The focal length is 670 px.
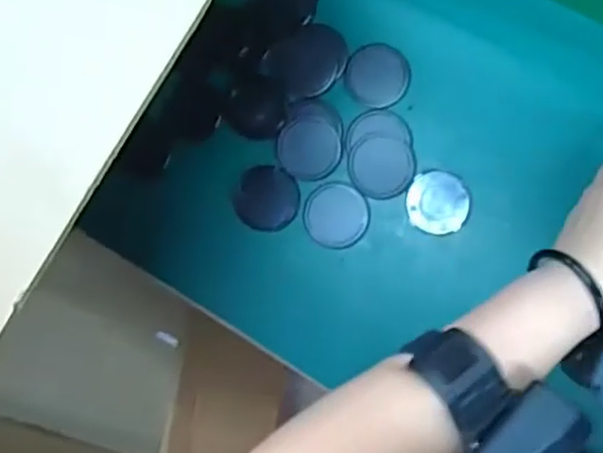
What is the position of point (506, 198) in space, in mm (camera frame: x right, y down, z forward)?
(158, -22, 501)

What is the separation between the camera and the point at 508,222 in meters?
0.501

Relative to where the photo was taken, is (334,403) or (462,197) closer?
(334,403)

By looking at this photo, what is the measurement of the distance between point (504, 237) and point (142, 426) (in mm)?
887

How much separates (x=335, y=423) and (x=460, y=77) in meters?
0.297

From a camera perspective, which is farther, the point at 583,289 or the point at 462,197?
the point at 462,197

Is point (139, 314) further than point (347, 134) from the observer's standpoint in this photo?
Yes

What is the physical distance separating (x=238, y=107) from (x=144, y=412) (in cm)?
80.4

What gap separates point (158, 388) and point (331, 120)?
31.82 inches

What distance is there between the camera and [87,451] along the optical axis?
1.211 metres

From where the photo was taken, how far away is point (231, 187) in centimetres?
54.6

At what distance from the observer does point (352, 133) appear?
52.8 centimetres

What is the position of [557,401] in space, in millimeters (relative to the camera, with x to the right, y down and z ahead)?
(124, 84, 320)

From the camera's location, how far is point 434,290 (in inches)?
19.83

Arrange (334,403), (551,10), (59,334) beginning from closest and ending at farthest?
(334,403) → (551,10) → (59,334)

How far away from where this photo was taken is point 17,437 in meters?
1.166

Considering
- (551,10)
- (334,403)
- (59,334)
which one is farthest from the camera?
(59,334)

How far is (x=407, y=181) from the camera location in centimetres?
51.5

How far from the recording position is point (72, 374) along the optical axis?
116.5cm

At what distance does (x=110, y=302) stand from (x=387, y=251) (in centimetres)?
74.4

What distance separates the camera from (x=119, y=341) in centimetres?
117.7

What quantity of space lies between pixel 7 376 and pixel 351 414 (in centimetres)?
93.3

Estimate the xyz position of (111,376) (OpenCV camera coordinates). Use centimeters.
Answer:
(-30.2, 24.0, 118.6)
